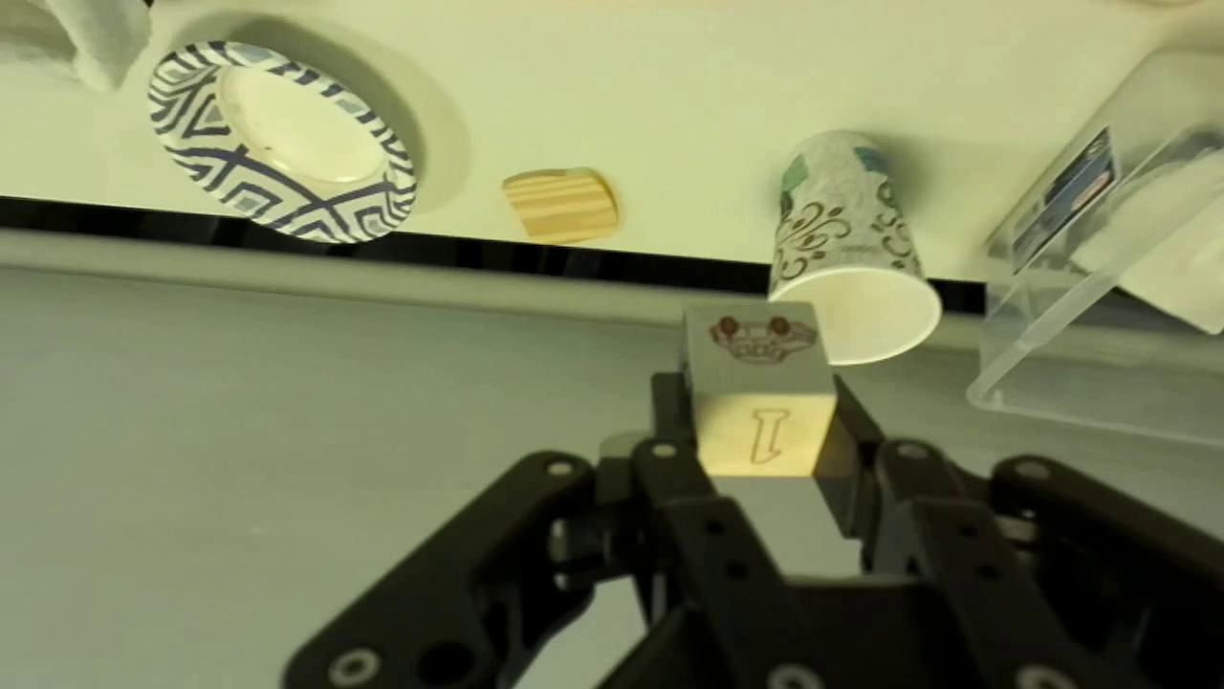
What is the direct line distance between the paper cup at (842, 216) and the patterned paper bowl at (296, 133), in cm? about 33.7cm
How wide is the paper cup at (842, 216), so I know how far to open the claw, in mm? about 74mm
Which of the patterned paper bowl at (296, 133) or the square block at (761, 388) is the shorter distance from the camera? the square block
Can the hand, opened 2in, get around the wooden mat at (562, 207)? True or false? false
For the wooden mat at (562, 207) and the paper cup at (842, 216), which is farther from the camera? the wooden mat
